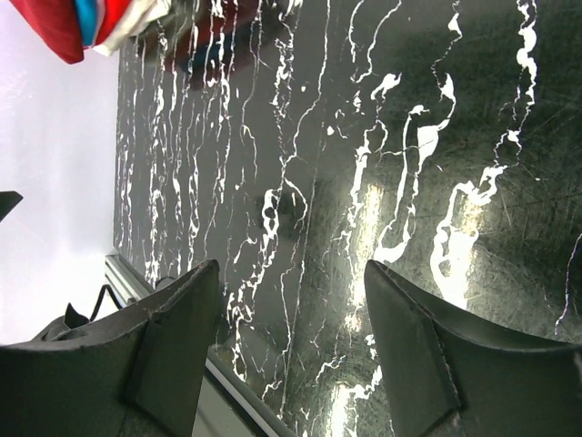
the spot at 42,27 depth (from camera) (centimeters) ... 46.5
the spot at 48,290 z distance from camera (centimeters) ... 73.1
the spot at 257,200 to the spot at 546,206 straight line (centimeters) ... 23.2
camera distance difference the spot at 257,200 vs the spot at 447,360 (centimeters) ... 26.7
